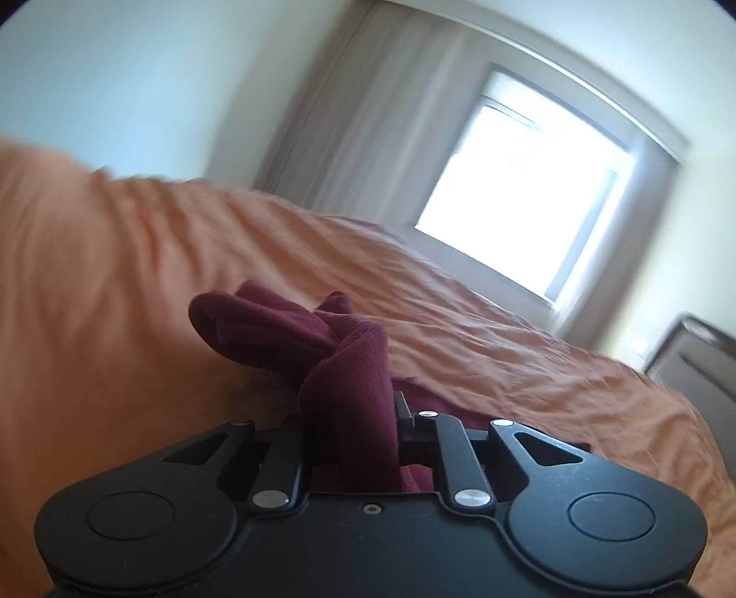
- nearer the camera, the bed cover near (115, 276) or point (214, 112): the bed cover near (115, 276)
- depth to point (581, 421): 0.47 metres
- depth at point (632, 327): 2.04 metres
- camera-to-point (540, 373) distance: 0.57 metres
